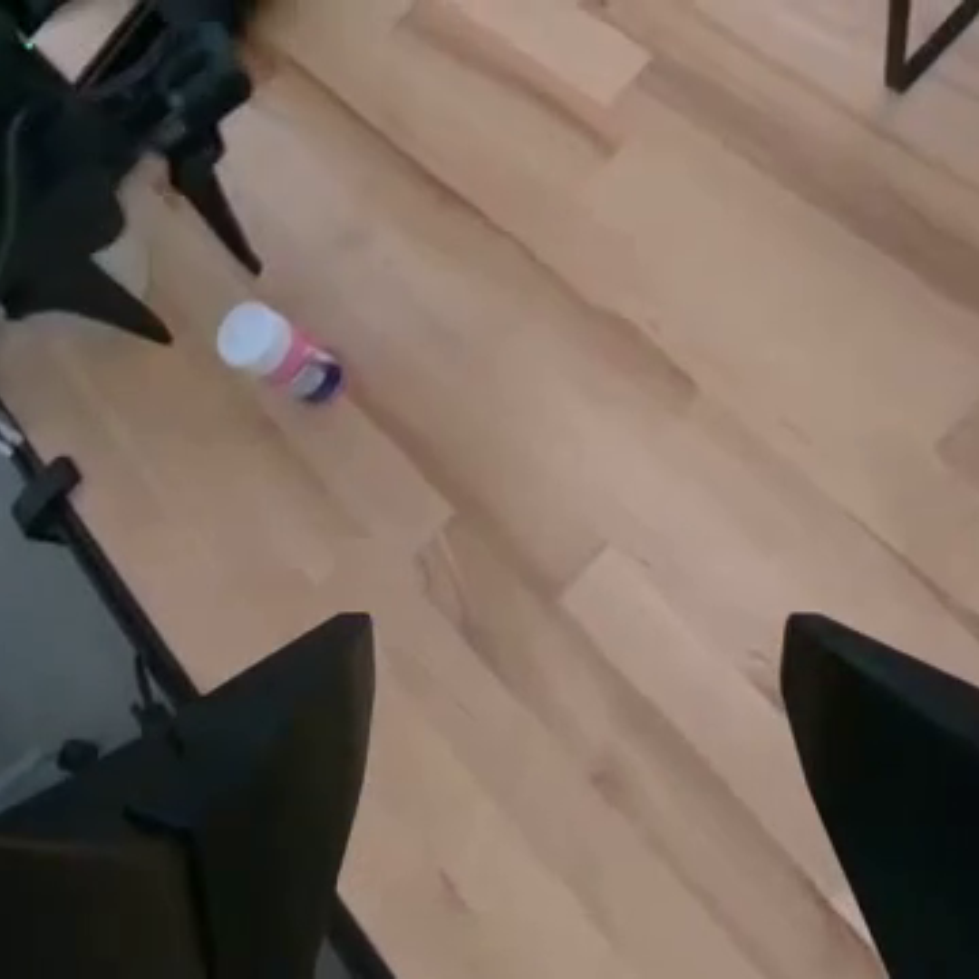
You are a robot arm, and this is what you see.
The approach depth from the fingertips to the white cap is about 390 millimetres.
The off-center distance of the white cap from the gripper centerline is 150 millimetres to the left.
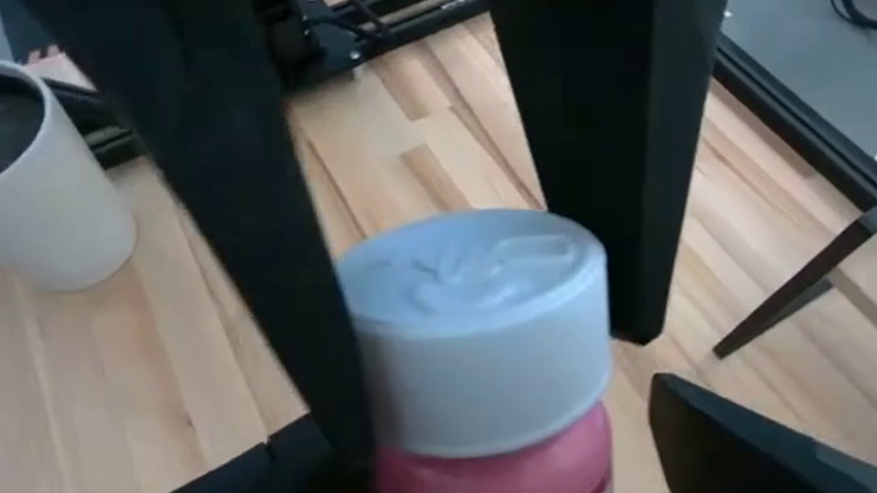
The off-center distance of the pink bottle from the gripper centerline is 11 millimetres to the left.
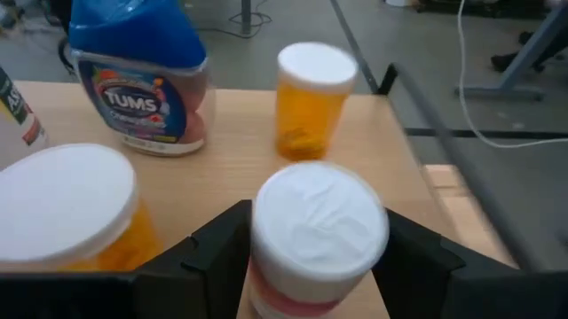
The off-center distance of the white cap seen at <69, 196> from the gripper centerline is 79 millimetres to the left.
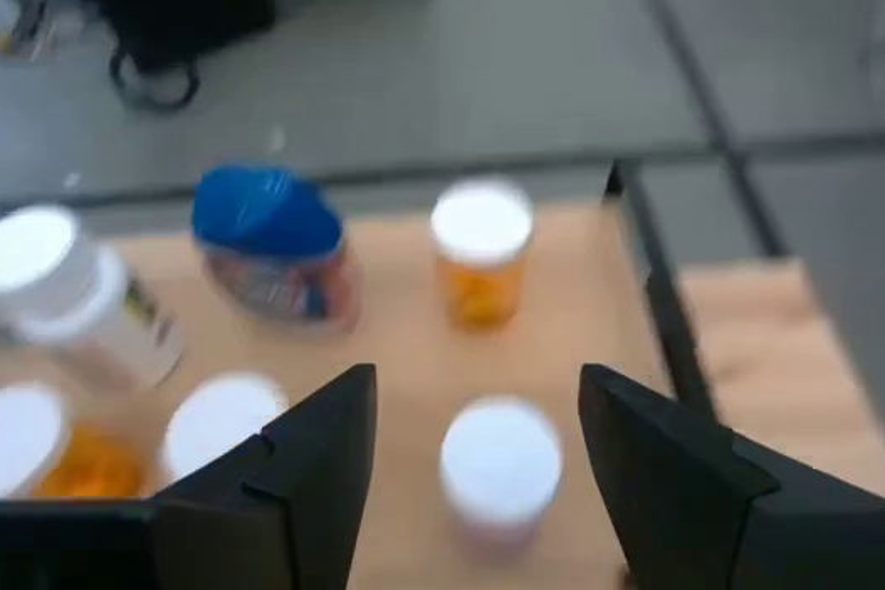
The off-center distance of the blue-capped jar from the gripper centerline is 77 millimetres to the left.
